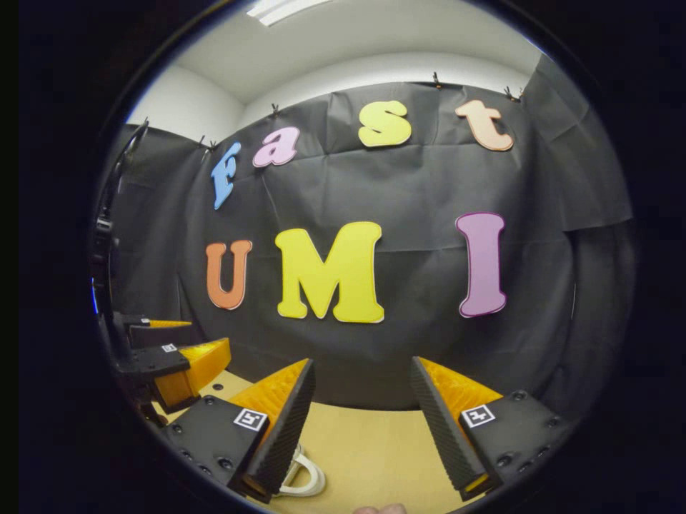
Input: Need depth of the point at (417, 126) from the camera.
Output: 650 mm.
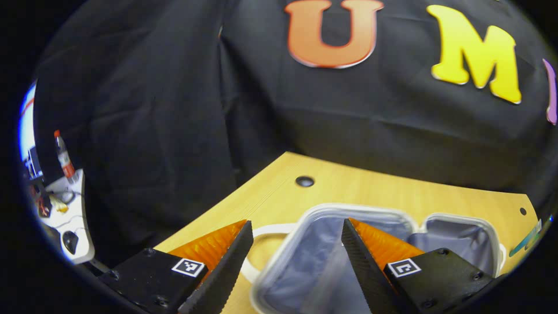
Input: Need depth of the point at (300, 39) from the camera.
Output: 424 mm.
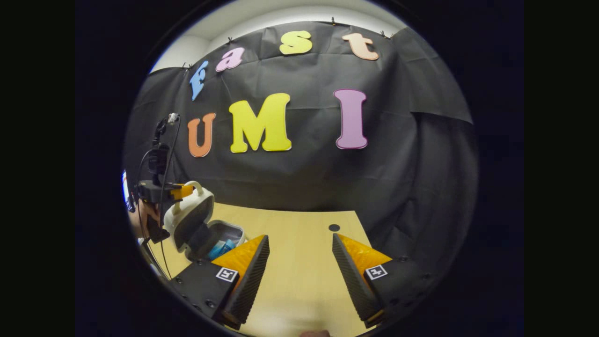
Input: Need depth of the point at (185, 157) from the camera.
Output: 887 mm.
